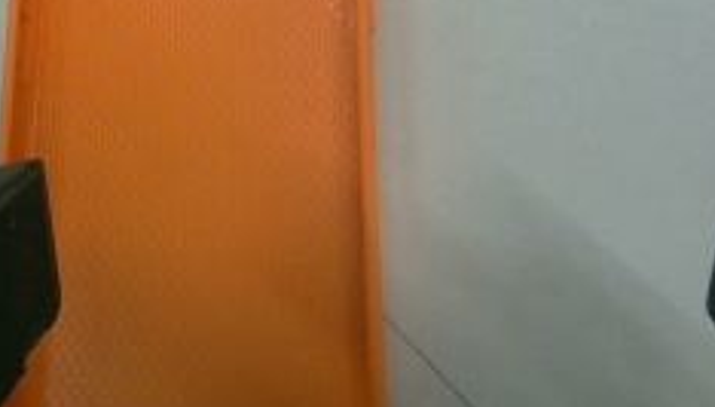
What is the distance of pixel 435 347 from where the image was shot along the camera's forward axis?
130mm

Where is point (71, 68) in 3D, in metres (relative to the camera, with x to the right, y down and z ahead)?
(-0.063, -0.030, 0.141)

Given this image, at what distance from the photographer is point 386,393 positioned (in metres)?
0.127

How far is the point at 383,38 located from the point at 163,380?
8.3cm

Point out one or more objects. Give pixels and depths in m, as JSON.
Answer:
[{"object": "orange case", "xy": [194, 166], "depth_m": 0.137}]

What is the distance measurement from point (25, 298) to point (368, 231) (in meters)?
0.069

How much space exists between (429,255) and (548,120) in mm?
36

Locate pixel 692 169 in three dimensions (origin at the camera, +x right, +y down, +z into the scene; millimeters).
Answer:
(65, -7, 133)

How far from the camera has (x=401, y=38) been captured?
0.140m

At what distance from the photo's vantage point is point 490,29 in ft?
0.457

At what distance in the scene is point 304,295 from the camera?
13.2cm

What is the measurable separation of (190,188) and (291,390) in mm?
45

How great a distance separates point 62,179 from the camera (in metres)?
0.138

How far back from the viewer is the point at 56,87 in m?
0.141

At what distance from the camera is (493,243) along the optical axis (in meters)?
0.132
